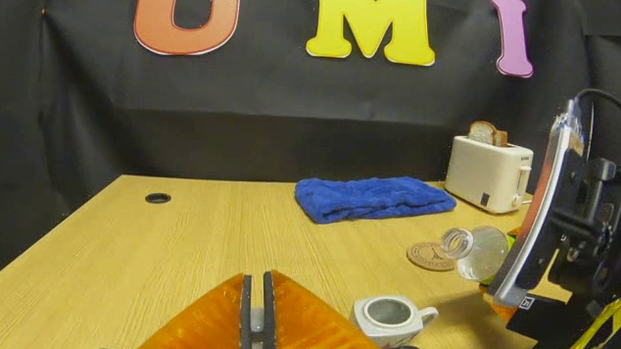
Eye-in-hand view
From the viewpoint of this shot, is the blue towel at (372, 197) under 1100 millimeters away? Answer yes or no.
yes
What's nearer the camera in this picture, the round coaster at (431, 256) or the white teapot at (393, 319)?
the white teapot
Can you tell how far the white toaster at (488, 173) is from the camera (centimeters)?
~62.0 centimeters
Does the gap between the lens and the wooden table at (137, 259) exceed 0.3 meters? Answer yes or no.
yes
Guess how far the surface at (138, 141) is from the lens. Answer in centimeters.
~68.8 centimeters
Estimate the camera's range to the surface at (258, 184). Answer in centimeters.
~74.6 centimeters
